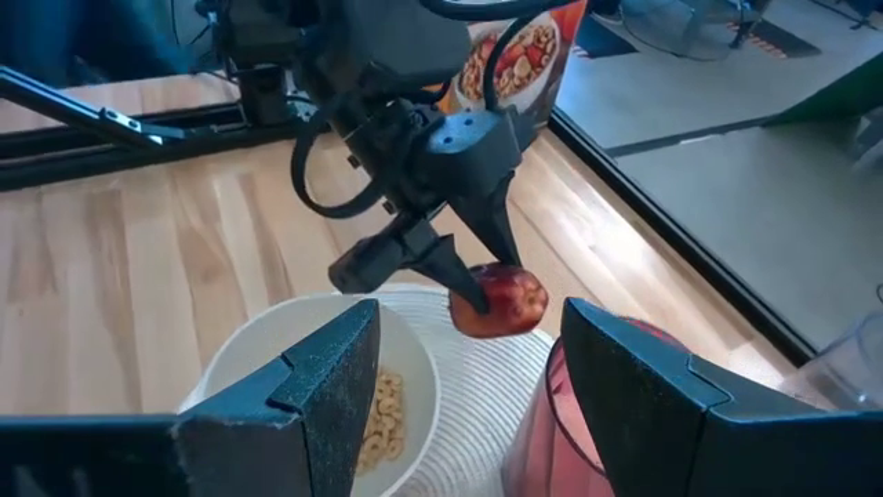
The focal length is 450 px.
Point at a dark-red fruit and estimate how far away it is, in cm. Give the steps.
Position in the image: (513, 289)
Edge pixels: (449, 308), (545, 292)
Apparent size = √((545 − 449)² + (308 − 292)²) = 97 px
Physical size ≈ 7.1 cm
Distance from the camera = focal length × physical size ÷ apparent size = 450 × 7.1 ÷ 97 = 32.9 cm
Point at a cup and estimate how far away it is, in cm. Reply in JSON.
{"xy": [835, 384], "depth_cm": 29.1}
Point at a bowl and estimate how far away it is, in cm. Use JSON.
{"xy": [295, 316], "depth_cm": 32.2}
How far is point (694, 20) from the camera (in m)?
2.872
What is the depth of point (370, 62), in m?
0.209
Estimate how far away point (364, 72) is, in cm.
21.9
